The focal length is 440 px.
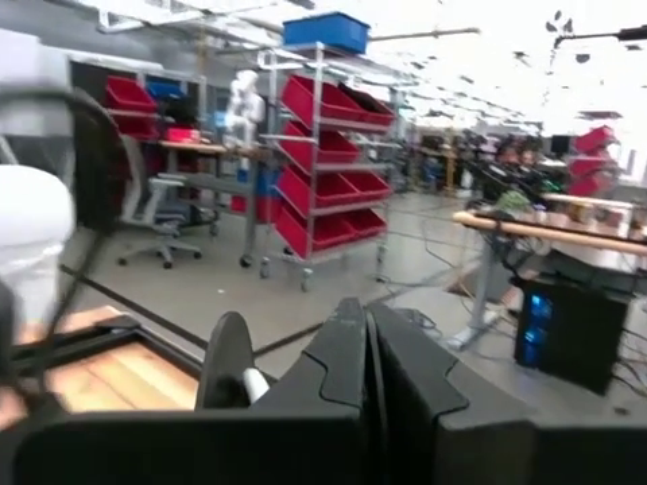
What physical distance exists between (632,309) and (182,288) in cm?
273.8

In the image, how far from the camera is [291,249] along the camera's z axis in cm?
340.4

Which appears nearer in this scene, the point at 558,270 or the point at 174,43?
the point at 558,270

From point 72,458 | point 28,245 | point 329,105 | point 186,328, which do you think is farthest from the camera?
point 329,105

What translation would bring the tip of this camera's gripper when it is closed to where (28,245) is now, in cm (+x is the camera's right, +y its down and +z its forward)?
(-116.7, -0.6, 158.7)

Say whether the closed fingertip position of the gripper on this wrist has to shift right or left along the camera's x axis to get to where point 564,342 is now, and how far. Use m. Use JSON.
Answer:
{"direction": "right", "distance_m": 1.219}

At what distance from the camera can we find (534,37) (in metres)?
4.606

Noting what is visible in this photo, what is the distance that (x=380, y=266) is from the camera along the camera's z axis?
3.969 meters

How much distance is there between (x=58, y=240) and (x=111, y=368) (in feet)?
4.520

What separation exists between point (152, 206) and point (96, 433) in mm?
3800

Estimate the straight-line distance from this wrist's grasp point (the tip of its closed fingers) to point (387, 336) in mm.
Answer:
25

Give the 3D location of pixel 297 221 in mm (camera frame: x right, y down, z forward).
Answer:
(-201, -158, 3317)

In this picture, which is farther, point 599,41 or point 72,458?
point 599,41

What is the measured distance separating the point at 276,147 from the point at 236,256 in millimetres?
1141

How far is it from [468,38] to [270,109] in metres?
2.837

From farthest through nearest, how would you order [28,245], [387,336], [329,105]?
[329,105]
[28,245]
[387,336]

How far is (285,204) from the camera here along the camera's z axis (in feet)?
11.187

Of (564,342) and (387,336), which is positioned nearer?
(387,336)

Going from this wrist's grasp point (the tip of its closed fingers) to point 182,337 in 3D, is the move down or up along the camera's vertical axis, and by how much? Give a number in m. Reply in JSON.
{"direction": "down", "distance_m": 0.513}

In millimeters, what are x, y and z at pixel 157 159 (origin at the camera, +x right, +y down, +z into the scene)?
(-1551, -771, 4050)

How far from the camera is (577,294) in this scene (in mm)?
2137

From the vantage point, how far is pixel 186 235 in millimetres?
4486

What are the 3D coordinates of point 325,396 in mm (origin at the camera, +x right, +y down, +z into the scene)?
(0, 22, 61)

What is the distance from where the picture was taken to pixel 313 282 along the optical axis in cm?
344.3

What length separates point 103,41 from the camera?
15.881 feet

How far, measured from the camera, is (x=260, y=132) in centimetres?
340.4

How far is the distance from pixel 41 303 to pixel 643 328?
2.885 metres
